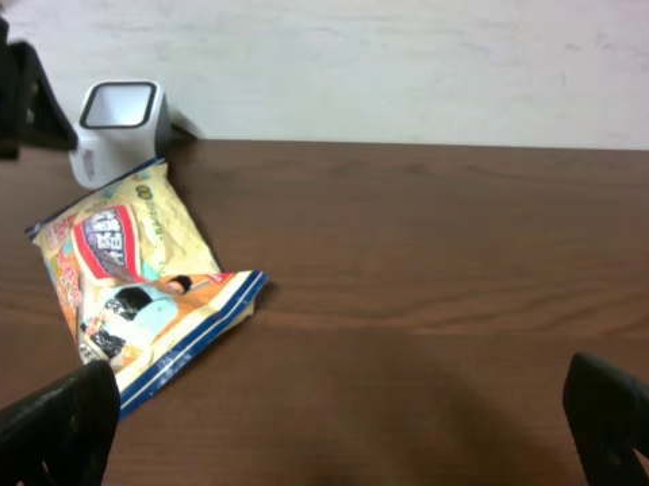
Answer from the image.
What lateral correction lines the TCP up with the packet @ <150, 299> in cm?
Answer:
The side-to-side move that centers the gripper on the packet @ <150, 299> is 12 centimetres to the left.
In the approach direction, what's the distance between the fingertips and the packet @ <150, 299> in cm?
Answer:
Counting only the direction the gripper points, the packet @ <150, 299> is ahead of the jaw tips by 16 centimetres.
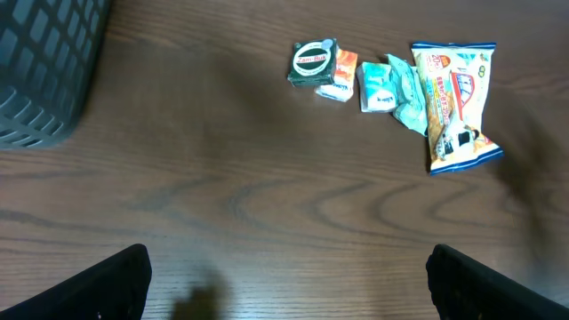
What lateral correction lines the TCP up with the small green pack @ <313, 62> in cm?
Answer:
The side-to-side move that centers the gripper on the small green pack @ <313, 62> is 4 centimetres to the right.
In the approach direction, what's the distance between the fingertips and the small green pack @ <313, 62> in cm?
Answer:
Counting only the direction the gripper points, the small green pack @ <313, 62> is ahead of the jaw tips by 35 centimetres.
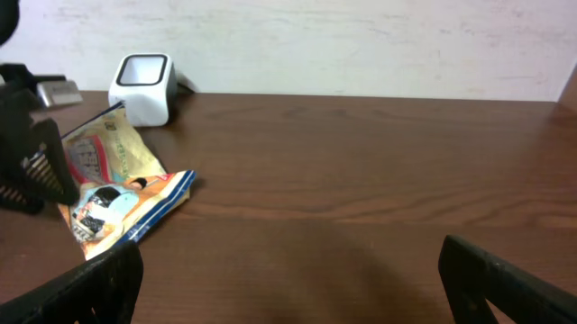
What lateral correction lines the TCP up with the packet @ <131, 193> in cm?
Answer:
The side-to-side move that centers the gripper on the packet @ <131, 193> is 15 centimetres to the left.
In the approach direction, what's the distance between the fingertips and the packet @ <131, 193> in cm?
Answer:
Counting only the direction the gripper points, the packet @ <131, 193> is ahead of the jaw tips by 17 centimetres.
